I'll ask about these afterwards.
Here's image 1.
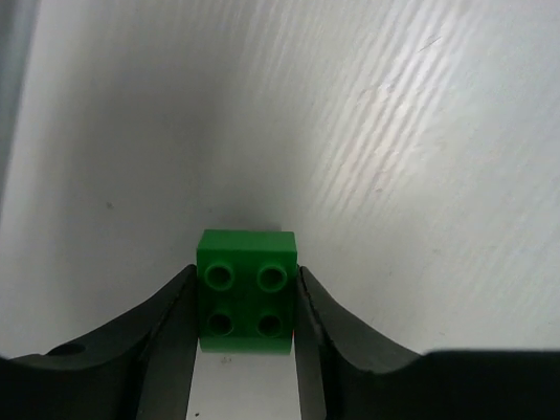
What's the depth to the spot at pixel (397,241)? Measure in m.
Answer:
0.159 m
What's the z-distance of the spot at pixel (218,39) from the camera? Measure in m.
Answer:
0.140 m
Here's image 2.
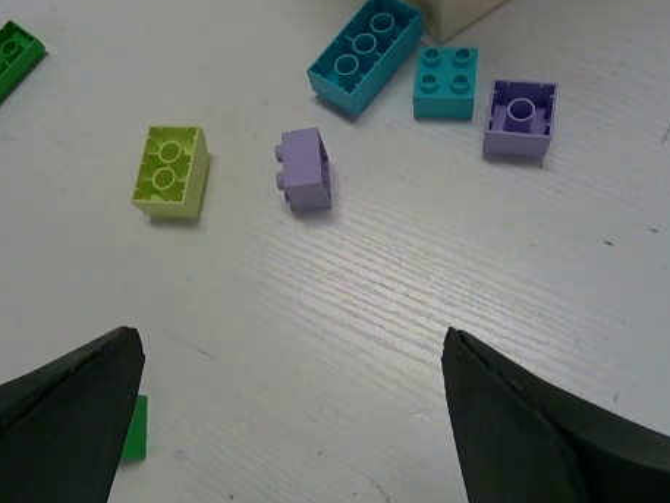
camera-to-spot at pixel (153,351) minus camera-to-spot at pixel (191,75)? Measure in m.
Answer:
-0.058 m
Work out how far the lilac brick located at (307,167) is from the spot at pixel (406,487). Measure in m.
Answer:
0.160 m
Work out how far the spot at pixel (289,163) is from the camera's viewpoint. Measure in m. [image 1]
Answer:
0.151 m
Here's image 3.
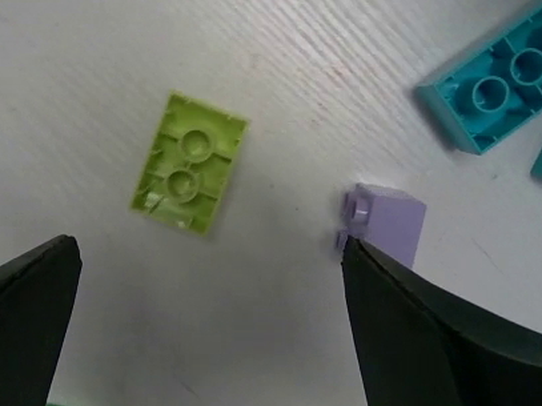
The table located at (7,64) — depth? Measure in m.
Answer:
0.203 m
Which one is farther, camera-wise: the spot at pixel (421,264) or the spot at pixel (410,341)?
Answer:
the spot at pixel (421,264)
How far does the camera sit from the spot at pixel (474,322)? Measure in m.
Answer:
0.090 m
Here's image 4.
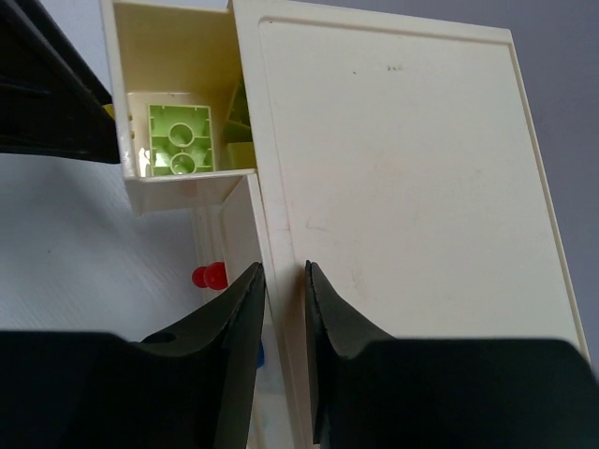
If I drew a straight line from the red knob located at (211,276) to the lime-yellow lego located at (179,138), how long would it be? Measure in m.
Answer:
0.100 m
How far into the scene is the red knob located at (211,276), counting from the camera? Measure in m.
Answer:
0.242 m
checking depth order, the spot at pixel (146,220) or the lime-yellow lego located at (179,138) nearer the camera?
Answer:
the lime-yellow lego located at (179,138)
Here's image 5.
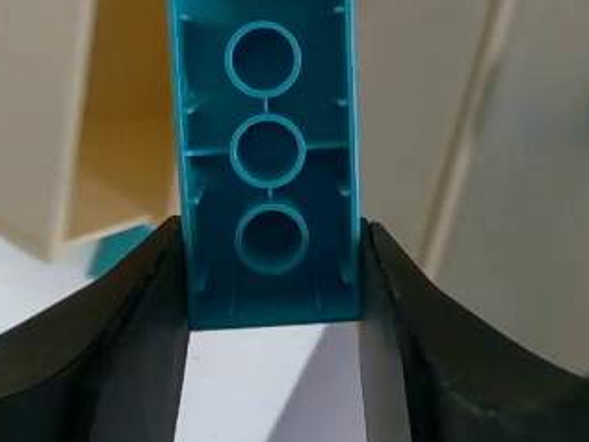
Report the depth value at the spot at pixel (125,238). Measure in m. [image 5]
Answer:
0.326 m
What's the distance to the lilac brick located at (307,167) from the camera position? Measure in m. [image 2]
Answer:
0.288 m
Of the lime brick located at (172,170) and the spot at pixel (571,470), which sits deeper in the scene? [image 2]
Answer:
the lime brick located at (172,170)
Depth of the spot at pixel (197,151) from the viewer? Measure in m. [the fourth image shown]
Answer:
0.177 m
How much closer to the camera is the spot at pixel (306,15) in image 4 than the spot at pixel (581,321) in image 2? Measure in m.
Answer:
0.110 m
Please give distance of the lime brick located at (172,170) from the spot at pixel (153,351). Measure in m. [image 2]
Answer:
0.098 m
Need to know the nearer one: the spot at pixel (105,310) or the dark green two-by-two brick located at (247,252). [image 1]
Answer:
the dark green two-by-two brick located at (247,252)
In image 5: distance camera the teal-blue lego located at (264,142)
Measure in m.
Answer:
0.128 m
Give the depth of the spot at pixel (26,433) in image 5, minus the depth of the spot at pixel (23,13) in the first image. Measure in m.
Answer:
-0.080 m
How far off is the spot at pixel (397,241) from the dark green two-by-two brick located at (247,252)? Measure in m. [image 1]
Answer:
0.062 m
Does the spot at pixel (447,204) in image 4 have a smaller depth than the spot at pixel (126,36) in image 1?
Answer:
no
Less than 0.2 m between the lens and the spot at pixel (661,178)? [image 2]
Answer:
no
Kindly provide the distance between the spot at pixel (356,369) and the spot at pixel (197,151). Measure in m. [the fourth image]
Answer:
0.155 m
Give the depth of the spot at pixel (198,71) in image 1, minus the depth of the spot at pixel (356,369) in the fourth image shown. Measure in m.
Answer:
0.099 m
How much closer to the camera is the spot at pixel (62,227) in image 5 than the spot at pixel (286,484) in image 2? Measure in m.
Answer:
0.077 m
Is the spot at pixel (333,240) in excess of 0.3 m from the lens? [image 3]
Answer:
no
